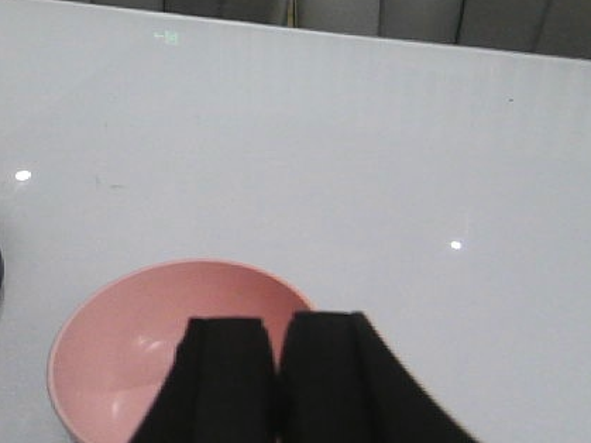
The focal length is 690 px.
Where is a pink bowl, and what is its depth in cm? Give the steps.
Location: (140, 342)
Edge pixels: (54, 406), (273, 275)
Span in pixels = √((273 - 54)² + (406 - 275)²) = 255 px
Real span ≈ 13.1 cm
Depth = focal length × real span / span in pixels = 690 × 13.1 / 255 = 35.4 cm
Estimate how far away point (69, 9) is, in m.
0.916
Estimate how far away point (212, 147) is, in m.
0.611
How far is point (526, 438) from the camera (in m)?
0.360
